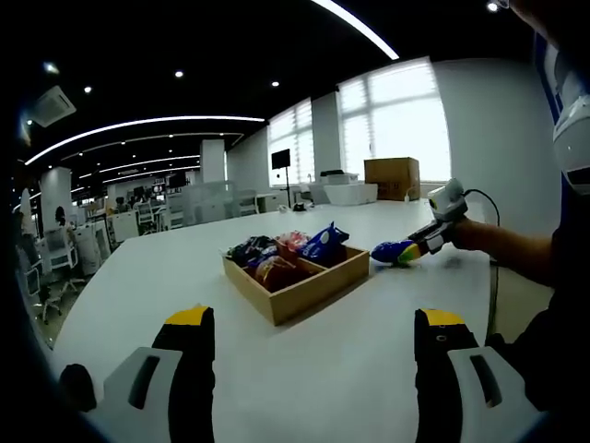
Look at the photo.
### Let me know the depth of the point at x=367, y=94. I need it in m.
Depth: 2.485 meters.

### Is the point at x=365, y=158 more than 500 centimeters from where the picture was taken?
No.

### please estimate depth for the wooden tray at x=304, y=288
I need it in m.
The wooden tray at x=304, y=288 sits about 0.244 meters away.

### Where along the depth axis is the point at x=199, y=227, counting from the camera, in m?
It's 0.899 meters away.

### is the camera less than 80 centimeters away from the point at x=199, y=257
Yes.

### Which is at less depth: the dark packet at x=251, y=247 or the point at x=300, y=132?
The closer one is the dark packet at x=251, y=247.

